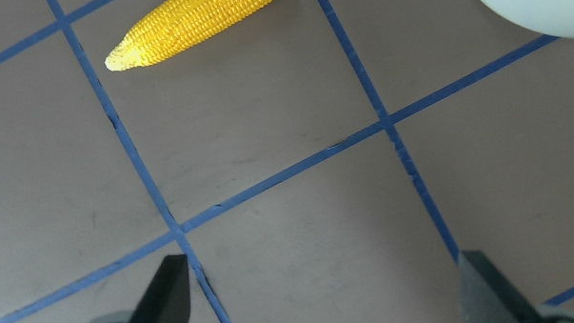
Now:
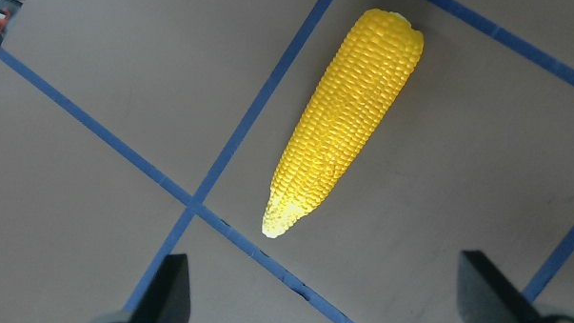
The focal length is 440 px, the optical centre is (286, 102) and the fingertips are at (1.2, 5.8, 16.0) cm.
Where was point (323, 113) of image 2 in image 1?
out of view
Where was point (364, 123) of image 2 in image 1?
[211, 21]
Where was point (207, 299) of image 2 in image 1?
[39, 96]
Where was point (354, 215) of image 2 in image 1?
[176, 86]
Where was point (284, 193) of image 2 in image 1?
[132, 41]
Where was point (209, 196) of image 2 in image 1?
[78, 21]
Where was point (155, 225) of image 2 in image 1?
[24, 22]
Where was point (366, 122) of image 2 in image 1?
[212, 21]
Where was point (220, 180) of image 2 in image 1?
[92, 14]
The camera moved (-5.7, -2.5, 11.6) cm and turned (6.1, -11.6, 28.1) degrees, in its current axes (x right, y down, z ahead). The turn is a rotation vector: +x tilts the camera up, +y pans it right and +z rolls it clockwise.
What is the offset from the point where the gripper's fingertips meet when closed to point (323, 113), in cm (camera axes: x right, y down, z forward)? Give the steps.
Match in image 1: out of view, so can't triangulate
Estimated depth ≈ 29.7 cm
Right of the camera = (x − centre x) × depth ÷ focal length = (323 − 286) × 29.7 ÷ 440 = 2.5 cm
Down from the camera = (y − centre y) × depth ÷ focal length = (113 − 102) × 29.7 ÷ 440 = 0.7 cm
Offset = (right, down, depth) − fingertips = (2.5, 0.7, 29.7) − (1.2, 5.8, 16.0) = (1.3, -5.1, 13.7) cm
Between the fingers? no
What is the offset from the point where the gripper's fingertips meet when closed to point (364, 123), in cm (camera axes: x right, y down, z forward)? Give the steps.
Match in image 1: (211, 21)
Lens distortion: small
Without the rotation = (211, 21) rotated by (-6.1, 11.6, -28.1) degrees = (281, 90)
Parallax in x = 281 − 364 = -83 px
Pixels from centre = 281 − 286 = -5 px
Depth = (focal length × move right − pixels from centre × move ahead) ÷ parallax = (440 × (-5.7) − (-5) × 11.6) ÷ (-83) = (-2508 − (-58)) ÷ (-83) = -2450 ÷ (-83) = 29.5 cm
Right of the camera = (x − centre x) × depth ÷ focal length = (364 − 286) × 29.5 ÷ 440 = 5.2 cm
Down from the camera = (y − centre y) × depth ÷ focal length = (123 − 102) × 29.5 ÷ 440 = 1.4 cm
Offset = (right, down, depth) − fingertips = (5.2, 1.4, 29.5) − (1.2, 5.8, 16.0) = (4.0, -4.4, 13.5) cm
Between the fingers? no
